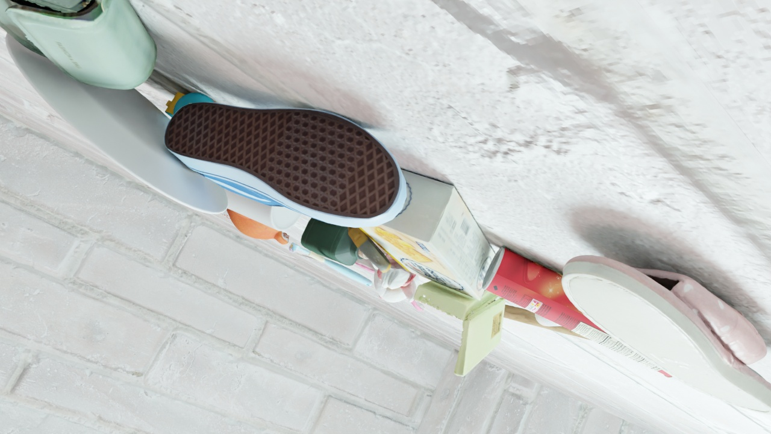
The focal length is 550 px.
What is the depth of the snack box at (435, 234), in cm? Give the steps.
Opposite edges: (375, 226), (479, 299)
Physical span parallel to the image plane ≈ 13.3 cm
Span in the image = √((479 - 375)² + (299 - 226)²) = 127 px
Depth = focal length × physical span / span in the image = 550 × 13.3 / 127 = 57.6 cm
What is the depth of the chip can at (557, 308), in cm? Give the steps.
Opposite edges: (484, 279), (668, 374)
Physical span parallel to the image plane ≈ 21.9 cm
Span in the image = √((668 - 484)² + (374 - 279)²) = 207 px
Depth = focal length × physical span / span in the image = 550 × 21.9 / 207 = 58.2 cm
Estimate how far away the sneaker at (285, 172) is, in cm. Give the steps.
Opposite edges: (172, 115), (407, 196)
Physical span parallel to the image plane ≈ 22.2 cm
Span in the image = √((407 - 172)² + (196 - 115)²) = 249 px
Depth = focal length × physical span / span in the image = 550 × 22.2 / 249 = 49.0 cm
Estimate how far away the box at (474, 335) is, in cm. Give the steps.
Opposite edges: (458, 292), (458, 376)
Physical span parallel to the image plane ≈ 10.6 cm
Span in the image = 376 - 292 = 84 px
Depth = focal length × physical span / span in the image = 550 × 10.6 / 84 = 69.4 cm
